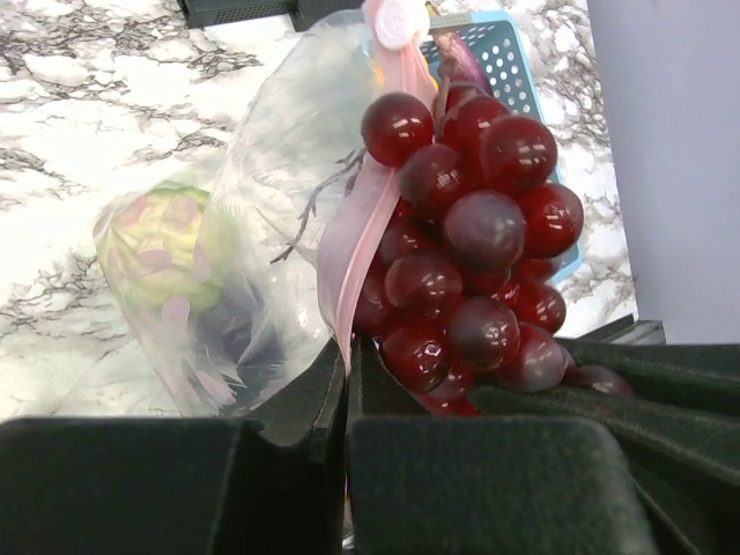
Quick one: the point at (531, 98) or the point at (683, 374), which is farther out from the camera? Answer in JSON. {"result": "point at (531, 98)"}
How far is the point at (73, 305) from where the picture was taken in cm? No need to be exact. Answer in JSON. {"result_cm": 34}
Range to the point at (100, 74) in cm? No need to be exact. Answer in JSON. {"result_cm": 36}
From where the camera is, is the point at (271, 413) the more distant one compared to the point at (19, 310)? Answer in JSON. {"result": false}
